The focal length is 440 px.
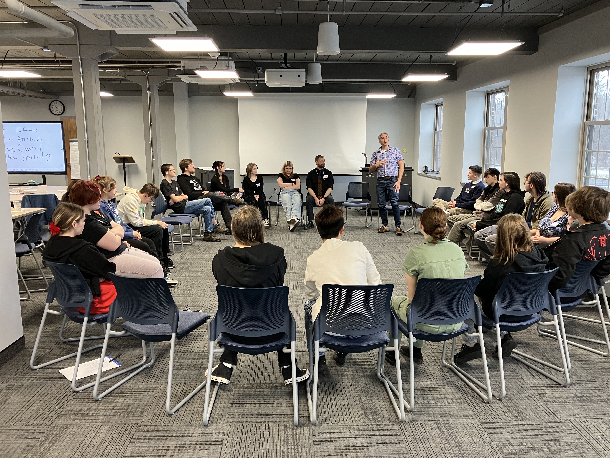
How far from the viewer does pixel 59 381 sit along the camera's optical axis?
9.26 feet

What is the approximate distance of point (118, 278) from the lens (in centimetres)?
246

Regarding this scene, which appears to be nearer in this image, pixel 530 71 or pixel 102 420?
pixel 102 420

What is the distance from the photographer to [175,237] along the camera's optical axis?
289 inches

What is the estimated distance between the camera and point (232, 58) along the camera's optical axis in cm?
884

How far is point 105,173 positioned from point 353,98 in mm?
6092

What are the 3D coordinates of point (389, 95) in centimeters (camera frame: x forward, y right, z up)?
(984, 190, 298)

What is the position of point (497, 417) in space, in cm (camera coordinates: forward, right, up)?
(244, 107, -104)

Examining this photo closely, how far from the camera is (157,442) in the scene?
7.32ft

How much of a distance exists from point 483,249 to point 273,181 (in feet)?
23.1

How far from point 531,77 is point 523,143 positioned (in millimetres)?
941

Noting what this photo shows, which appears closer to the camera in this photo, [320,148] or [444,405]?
[444,405]

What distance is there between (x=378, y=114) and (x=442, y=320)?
32.3 ft

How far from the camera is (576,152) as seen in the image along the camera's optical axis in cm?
584

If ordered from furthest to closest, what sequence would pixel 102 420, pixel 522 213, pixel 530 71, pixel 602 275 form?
pixel 530 71, pixel 522 213, pixel 602 275, pixel 102 420

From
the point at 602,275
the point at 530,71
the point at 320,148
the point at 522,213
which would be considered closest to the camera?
the point at 602,275

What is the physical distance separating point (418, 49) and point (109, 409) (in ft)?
19.7

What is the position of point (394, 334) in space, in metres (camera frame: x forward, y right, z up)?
(2.44, 0.49, -0.58)

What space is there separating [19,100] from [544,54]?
12920 mm

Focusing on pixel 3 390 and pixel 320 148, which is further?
pixel 320 148

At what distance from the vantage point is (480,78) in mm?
7805

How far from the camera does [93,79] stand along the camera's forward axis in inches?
259

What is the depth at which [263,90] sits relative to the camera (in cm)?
1109
